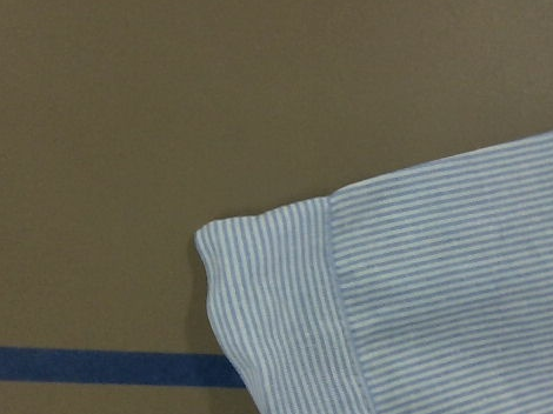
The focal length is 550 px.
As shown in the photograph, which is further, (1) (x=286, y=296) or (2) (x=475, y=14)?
(2) (x=475, y=14)

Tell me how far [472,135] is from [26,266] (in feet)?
0.487

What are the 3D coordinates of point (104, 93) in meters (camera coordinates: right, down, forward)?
(-0.054, -0.035, 0.174)

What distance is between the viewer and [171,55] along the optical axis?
0.581ft

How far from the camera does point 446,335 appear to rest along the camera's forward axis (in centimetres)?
17.2

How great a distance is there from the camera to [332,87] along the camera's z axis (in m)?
0.181

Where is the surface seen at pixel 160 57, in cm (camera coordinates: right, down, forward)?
(-3.7, -4.7, 17.7)

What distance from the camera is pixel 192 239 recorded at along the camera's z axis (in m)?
0.172

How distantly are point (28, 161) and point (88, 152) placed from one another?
0.71 inches

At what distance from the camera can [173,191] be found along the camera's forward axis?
0.173m

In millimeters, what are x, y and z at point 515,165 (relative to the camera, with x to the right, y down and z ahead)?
(80, -14, 183)

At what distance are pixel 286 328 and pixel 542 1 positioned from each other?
0.142m

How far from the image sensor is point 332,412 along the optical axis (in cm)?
16.0

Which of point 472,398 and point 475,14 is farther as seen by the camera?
point 475,14

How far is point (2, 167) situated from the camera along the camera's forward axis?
0.553 feet

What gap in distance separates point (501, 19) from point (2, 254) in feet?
0.588

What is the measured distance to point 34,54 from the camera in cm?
17.3

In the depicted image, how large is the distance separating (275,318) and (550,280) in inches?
3.56

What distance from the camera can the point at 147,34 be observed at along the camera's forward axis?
0.177 m

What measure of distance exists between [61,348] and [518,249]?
0.147m
